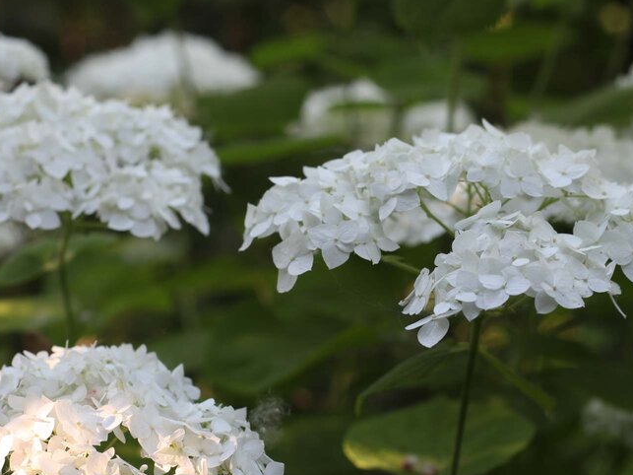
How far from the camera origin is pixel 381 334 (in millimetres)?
2145

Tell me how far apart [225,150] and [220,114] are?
0.40m

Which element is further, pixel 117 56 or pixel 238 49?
pixel 238 49

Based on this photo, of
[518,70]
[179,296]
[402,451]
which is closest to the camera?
[402,451]

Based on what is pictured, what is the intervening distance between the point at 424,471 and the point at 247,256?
1.39 meters

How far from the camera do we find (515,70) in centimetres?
416

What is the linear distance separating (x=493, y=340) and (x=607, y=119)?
1.68 feet

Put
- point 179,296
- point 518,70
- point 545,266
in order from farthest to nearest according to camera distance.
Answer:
1. point 518,70
2. point 179,296
3. point 545,266

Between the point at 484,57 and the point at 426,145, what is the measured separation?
1481 mm

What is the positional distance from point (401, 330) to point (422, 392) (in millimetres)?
865

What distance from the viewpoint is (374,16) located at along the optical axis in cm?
446

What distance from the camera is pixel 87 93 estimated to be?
3250mm

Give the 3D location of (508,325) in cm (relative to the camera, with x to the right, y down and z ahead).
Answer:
(35, 16, 199)

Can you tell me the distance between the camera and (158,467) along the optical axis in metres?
1.31

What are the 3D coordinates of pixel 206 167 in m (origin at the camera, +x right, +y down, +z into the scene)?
(-0.18, -0.12, 1.87)

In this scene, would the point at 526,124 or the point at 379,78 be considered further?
the point at 379,78

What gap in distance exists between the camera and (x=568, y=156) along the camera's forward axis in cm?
146

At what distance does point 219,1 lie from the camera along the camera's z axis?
16.9 feet

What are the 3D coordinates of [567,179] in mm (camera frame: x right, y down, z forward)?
(322, -74, 1396)

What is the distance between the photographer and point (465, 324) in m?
2.23

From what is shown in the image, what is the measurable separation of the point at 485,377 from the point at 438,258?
35.4 inches

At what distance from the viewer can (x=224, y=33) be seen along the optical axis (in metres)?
5.54

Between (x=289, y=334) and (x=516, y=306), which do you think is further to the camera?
(x=289, y=334)
